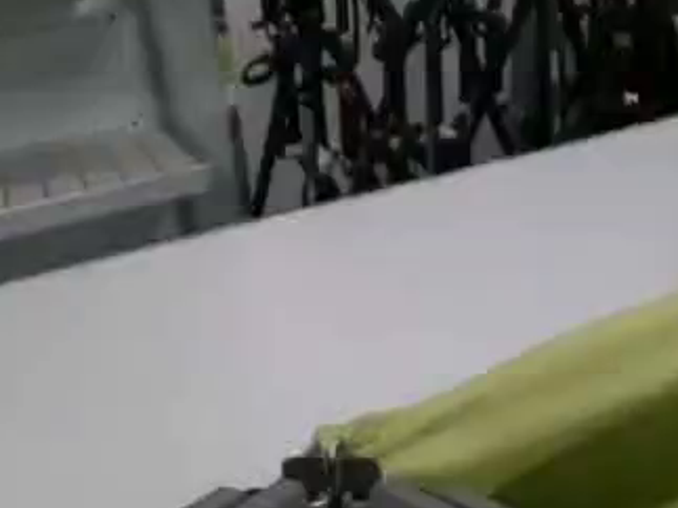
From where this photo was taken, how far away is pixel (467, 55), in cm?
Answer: I'd say 147.6 cm.
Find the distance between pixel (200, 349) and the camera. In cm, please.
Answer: It's 42.9 cm away.
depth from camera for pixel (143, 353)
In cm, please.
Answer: Looks like 42.9 cm.
